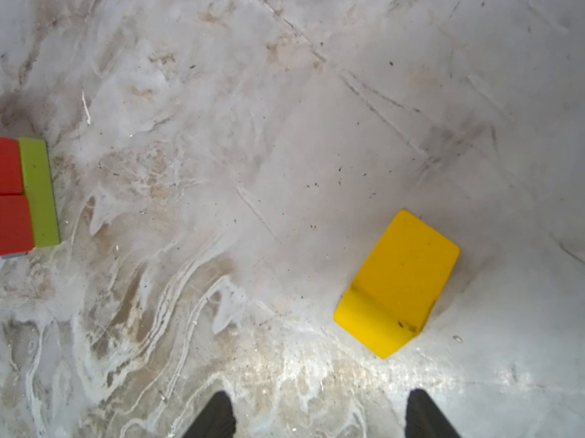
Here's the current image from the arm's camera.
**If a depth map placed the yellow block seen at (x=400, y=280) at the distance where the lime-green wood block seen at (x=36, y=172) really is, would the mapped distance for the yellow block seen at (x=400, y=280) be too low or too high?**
too high

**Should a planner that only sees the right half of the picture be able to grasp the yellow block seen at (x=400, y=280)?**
yes

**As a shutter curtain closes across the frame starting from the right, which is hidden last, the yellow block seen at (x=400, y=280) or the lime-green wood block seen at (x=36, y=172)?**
the lime-green wood block

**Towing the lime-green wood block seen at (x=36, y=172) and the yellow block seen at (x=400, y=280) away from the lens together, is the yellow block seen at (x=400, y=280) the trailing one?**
yes

